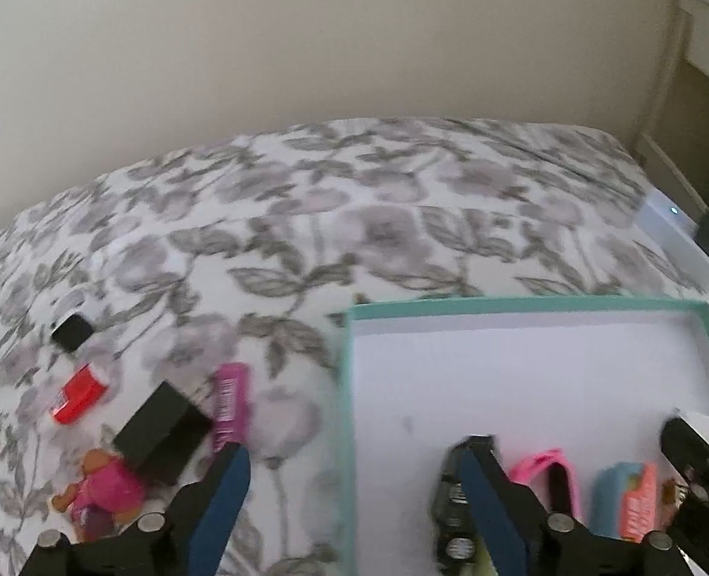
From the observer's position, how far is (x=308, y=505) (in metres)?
0.177

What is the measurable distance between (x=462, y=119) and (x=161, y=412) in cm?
42.2

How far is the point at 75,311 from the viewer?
241 millimetres

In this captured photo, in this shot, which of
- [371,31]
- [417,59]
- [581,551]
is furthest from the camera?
[417,59]

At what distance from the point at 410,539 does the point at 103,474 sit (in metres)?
0.177

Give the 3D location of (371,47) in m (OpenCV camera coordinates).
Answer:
(0.020, -0.287, 0.376)

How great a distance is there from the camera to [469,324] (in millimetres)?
228

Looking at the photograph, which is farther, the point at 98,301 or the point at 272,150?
the point at 272,150

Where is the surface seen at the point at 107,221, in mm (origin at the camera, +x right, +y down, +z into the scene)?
(-276, -87, 353)

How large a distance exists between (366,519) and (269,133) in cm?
40.2

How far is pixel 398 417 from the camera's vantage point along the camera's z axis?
0.664 ft

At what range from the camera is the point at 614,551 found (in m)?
0.054

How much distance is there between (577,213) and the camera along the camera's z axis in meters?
0.302

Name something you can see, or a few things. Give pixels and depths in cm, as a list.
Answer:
- pink bar (230, 405): 20.5 cm
- teal-rimmed white tray (537, 307): 21.8 cm
- black toy car (454, 518): 14.1 cm
- small black block (70, 333): 24.3 cm
- black box (162, 430): 17.0 cm

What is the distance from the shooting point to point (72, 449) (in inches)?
7.85

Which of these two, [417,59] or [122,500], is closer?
[122,500]

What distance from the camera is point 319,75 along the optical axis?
40.0 cm

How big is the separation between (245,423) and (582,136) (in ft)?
1.624
